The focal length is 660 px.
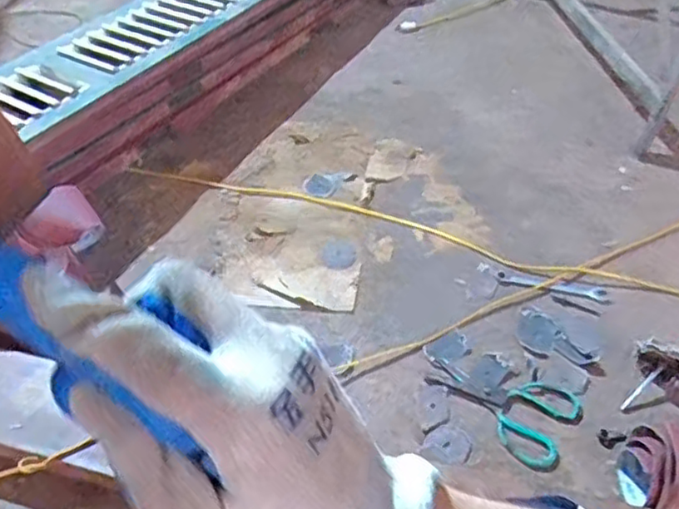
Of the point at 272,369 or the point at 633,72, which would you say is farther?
the point at 633,72

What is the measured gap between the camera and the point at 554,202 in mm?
1302

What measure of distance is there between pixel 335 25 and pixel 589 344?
44.86 inches

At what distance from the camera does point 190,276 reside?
0.646 ft

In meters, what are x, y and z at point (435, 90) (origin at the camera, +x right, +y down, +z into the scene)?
(0.243, -0.415, 1.658)

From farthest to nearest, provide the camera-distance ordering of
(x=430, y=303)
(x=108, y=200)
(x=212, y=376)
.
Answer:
(x=108, y=200), (x=430, y=303), (x=212, y=376)

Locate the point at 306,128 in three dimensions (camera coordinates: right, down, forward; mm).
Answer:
(-78, -299, 1555)

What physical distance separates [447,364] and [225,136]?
853 millimetres

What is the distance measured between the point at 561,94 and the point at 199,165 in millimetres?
877

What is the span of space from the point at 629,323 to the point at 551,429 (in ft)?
0.793

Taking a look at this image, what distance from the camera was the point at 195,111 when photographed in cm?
152.0

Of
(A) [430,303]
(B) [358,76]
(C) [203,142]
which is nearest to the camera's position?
(A) [430,303]

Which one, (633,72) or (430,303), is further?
(633,72)

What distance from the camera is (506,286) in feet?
3.761

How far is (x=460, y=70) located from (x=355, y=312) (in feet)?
2.856

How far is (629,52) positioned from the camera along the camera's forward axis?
1.525m

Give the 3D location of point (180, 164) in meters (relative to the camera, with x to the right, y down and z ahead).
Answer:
(-0.366, -0.208, 1.515)

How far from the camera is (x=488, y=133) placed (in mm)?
1508

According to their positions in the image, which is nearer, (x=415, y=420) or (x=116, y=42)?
(x=415, y=420)

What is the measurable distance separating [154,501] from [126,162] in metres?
1.331

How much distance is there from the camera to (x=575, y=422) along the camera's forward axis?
96.1 centimetres

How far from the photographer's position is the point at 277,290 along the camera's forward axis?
1.199m

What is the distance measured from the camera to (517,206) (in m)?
1.301
